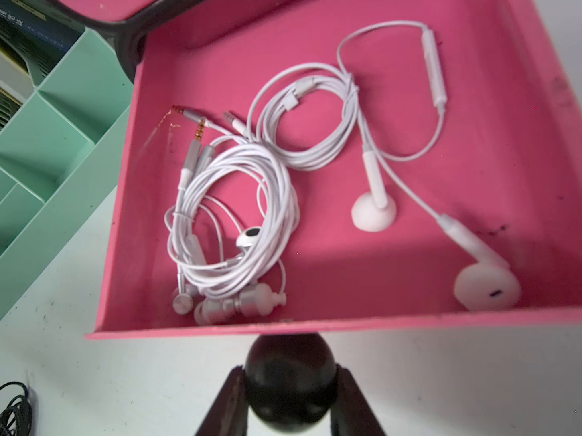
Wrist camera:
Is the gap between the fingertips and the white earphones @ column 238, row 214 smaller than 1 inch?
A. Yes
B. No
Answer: B. No
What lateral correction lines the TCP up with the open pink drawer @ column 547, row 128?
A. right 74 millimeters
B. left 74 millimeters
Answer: A. right 74 millimeters
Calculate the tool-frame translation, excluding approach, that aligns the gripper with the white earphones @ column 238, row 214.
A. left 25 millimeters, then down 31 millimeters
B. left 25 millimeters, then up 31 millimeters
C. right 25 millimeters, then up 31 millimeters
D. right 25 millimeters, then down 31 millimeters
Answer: B. left 25 millimeters, then up 31 millimeters
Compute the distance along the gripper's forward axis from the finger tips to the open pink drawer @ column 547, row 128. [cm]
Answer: 1.8 centimeters
